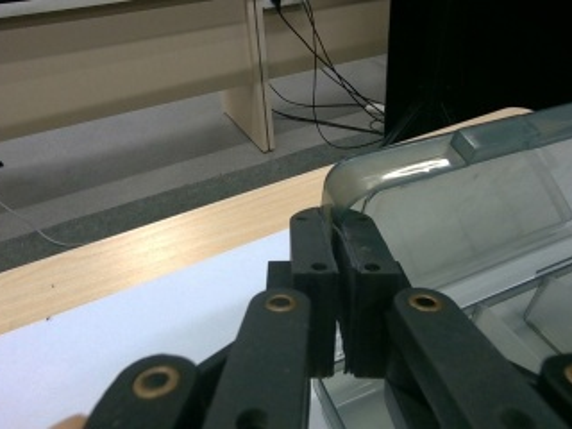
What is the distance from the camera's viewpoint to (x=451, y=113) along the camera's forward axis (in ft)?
4.40

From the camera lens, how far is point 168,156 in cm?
186.7

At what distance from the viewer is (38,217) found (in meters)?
1.54

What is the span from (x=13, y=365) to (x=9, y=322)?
0.07 meters

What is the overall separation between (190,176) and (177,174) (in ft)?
0.22

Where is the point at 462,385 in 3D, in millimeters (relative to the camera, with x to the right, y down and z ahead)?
(24, 23, 51)

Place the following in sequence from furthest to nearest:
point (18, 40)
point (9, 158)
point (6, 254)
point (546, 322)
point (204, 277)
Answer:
point (9, 158) > point (6, 254) > point (18, 40) > point (204, 277) > point (546, 322)

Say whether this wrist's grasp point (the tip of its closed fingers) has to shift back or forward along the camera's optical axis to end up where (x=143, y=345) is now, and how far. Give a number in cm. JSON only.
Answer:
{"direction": "forward", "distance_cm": 14.0}

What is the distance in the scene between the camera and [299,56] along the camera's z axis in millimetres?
1588

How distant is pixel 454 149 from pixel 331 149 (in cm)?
175.4

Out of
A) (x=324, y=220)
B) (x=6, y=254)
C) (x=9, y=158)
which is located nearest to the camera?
(x=324, y=220)

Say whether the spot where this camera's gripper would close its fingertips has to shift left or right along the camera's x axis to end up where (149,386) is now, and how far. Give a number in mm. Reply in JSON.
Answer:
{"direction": "left", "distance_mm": 32}

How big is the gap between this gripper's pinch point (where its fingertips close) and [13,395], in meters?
0.23

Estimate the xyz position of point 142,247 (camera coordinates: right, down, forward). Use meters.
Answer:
(-0.132, 0.030, 0.360)

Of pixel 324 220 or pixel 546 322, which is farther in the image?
pixel 546 322

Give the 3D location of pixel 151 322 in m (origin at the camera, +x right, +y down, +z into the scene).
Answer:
(-0.092, 0.074, 0.267)

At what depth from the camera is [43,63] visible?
4.076 feet

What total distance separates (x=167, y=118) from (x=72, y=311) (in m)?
2.10

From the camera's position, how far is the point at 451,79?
4.161ft

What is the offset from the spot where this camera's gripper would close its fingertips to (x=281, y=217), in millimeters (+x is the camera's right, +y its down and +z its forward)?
(-17, -5, 265)

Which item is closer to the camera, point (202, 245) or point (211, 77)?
point (202, 245)

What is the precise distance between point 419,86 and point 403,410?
1.41m

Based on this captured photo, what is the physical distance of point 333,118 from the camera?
2.06 m

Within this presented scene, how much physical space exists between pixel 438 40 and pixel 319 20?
1.715 feet

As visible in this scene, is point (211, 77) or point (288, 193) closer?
point (288, 193)

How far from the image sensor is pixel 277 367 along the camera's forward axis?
56 millimetres

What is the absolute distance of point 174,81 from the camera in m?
1.46
